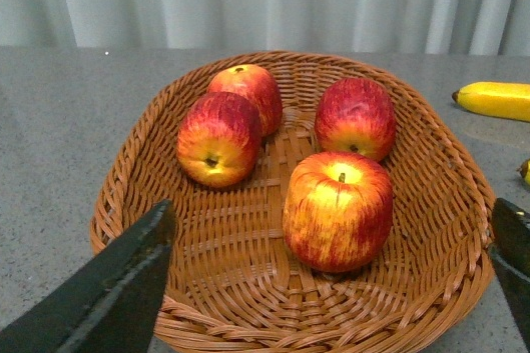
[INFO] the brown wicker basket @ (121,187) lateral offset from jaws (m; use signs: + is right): -0.110
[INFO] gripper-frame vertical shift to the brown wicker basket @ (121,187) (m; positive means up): -0.085
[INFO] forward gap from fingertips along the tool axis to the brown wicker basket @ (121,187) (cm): 11.1
